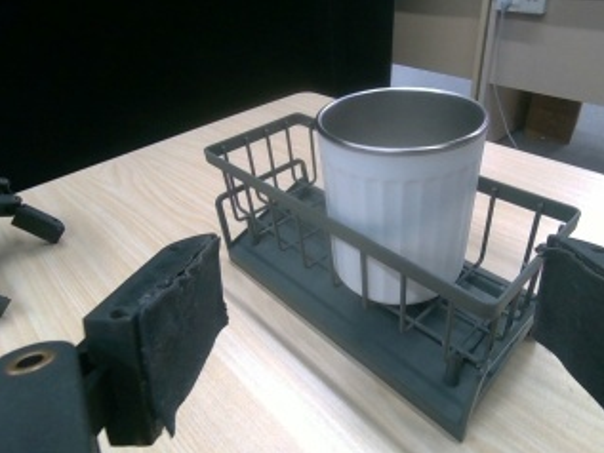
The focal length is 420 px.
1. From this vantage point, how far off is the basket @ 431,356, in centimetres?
Approx. 23.7 centimetres.
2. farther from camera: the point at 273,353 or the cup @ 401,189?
The point at 273,353.
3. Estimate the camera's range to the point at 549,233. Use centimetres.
Approx. 34.2 centimetres.
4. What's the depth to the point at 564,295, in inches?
Approx. 3.3 inches.
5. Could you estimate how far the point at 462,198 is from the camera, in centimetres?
Approx. 19.4 centimetres.
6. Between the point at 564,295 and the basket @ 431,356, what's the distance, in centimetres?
Approx. 16.6 centimetres.
